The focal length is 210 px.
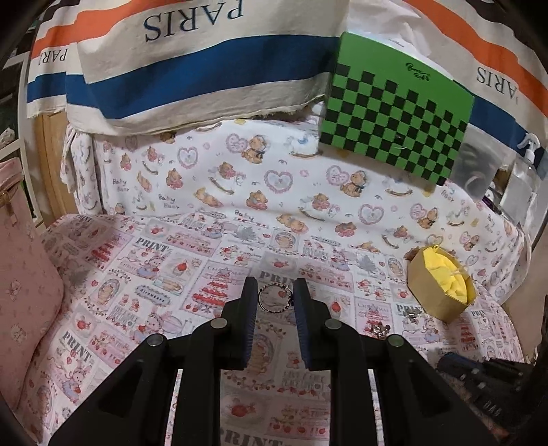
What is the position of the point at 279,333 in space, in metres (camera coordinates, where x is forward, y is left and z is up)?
(0.173, -0.006, -0.093)

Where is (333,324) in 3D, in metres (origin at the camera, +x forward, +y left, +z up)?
(0.077, -0.025, -0.039)

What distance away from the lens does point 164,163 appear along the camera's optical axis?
0.274 m

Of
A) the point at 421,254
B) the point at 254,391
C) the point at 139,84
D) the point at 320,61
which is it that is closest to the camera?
the point at 254,391

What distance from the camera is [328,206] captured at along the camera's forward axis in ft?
0.883

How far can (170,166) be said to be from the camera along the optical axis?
0.900ft

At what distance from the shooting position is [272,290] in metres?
0.210

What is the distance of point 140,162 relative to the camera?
28.4 cm

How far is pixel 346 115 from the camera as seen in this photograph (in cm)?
18.3

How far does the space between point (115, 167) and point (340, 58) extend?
1.272 ft

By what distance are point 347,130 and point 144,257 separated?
10.77 inches

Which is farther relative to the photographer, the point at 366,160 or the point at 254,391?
the point at 366,160

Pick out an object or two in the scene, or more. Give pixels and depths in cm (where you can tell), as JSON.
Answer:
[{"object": "printed cloth", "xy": [171, 260], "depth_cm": 22.4}, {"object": "small beaded ring", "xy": [274, 299]}, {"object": "gold box", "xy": [433, 296], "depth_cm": 20.0}]

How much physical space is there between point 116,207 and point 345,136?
15.64 inches

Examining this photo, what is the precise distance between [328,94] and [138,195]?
0.340 m

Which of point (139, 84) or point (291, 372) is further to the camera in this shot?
point (139, 84)

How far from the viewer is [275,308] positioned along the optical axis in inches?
7.61

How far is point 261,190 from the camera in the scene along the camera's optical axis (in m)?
0.275
